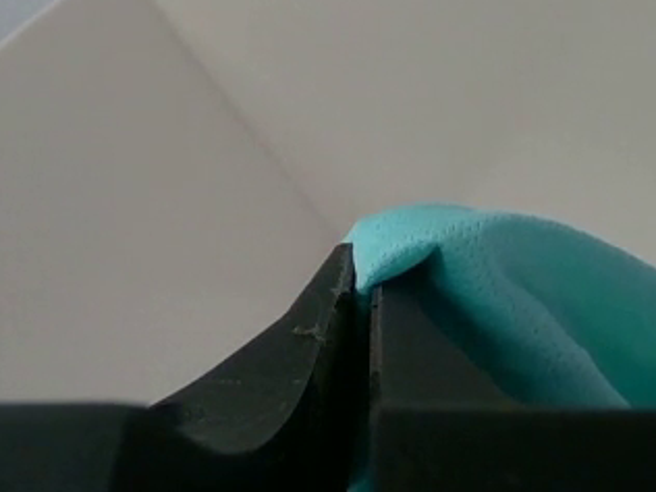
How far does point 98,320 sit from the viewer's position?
0.897m

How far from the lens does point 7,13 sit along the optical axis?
3.973 ft

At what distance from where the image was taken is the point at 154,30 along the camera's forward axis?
2.996ft

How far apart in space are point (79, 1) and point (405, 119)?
0.372 metres

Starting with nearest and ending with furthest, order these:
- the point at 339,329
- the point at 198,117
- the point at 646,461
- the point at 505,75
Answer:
1. the point at 646,461
2. the point at 339,329
3. the point at 505,75
4. the point at 198,117

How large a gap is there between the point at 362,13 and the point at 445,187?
0.738 ft

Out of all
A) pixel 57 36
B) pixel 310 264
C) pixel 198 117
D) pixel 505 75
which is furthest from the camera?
pixel 310 264

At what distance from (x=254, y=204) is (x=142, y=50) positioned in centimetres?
22.4

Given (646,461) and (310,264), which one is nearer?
(646,461)

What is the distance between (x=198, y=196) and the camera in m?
0.959

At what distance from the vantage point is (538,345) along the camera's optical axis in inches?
4.87

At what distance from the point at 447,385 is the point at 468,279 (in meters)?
0.041

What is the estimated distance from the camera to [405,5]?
2.164ft

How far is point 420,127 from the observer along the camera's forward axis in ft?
2.573

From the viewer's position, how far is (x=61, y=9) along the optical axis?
0.851 meters

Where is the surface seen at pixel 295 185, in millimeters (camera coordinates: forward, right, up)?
(1038, -40, 77)

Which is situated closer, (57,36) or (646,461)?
(646,461)

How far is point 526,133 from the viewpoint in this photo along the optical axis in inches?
27.57

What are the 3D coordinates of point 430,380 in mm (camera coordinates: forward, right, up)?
(87, 11, -14)

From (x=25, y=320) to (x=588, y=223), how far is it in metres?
0.561

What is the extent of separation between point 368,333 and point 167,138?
0.859 metres

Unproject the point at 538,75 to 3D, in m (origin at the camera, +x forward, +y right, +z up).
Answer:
(0.632, 0.168, 0.136)

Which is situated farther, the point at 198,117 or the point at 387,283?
the point at 198,117
